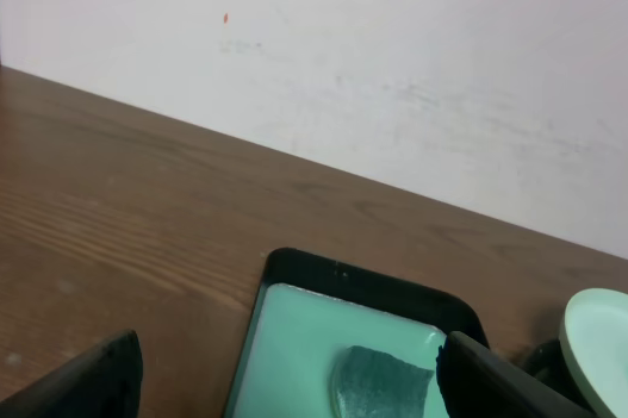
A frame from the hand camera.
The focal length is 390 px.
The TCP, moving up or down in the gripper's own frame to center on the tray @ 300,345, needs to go 5.9 in down.
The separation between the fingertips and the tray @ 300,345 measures 8.4 in.
